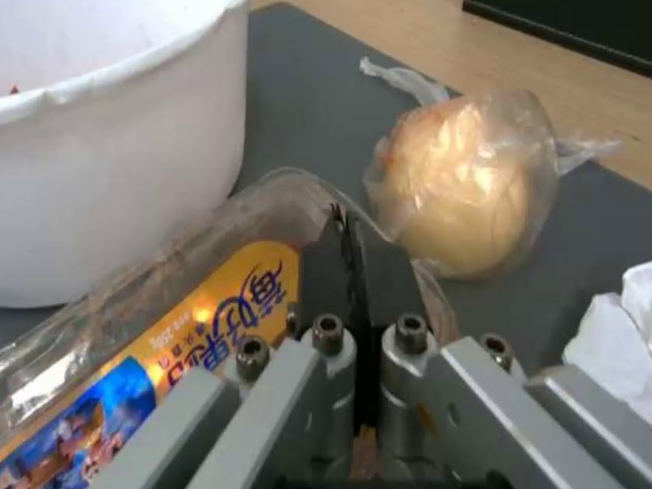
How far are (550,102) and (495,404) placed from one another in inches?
12.50

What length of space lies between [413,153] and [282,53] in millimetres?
214

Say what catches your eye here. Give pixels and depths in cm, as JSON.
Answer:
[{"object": "tray", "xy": [173, 320], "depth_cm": 14.7}]

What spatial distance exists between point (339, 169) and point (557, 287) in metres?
0.134

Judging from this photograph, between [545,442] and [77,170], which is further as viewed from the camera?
[77,170]

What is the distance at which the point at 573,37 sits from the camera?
0.366m

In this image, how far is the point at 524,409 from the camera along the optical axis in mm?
68

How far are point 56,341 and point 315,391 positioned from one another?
0.114m

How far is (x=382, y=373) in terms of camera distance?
0.095 metres

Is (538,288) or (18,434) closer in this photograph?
(18,434)

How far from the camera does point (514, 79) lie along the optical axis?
34.6 cm

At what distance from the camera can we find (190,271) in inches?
6.27

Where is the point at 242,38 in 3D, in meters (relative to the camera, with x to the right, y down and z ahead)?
(-0.045, -0.084, 0.201)

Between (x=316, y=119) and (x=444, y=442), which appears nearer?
(x=444, y=442)

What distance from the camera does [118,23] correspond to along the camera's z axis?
0.979ft

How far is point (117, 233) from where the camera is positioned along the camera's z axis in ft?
0.576

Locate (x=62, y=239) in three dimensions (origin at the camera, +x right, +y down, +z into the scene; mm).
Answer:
(-117, -2, 162)

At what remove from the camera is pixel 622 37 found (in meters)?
0.338
